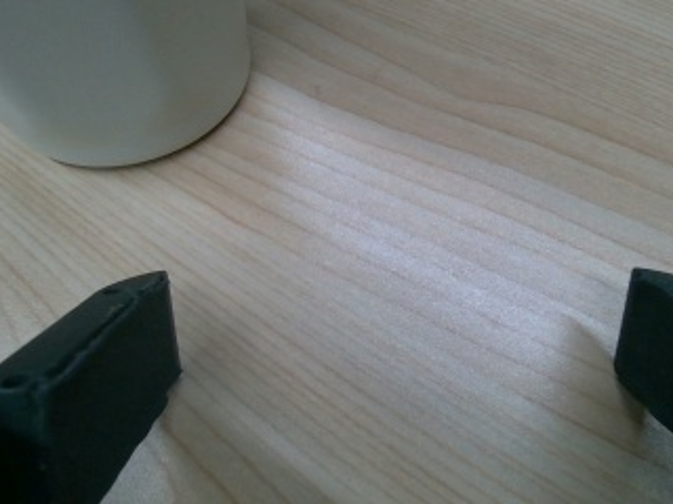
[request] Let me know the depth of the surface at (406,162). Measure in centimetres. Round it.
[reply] approx. 12cm
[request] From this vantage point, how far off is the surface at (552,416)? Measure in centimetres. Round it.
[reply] approx. 9cm
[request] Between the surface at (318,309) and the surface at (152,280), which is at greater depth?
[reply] the surface at (318,309)
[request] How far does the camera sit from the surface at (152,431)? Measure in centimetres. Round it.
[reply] approx. 9cm
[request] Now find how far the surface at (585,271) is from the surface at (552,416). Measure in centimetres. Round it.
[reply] approx. 4cm
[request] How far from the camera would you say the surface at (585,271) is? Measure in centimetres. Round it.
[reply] approx. 10cm
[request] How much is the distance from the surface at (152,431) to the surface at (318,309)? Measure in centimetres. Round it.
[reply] approx. 4cm
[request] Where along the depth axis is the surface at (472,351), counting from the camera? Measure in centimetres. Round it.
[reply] approx. 10cm
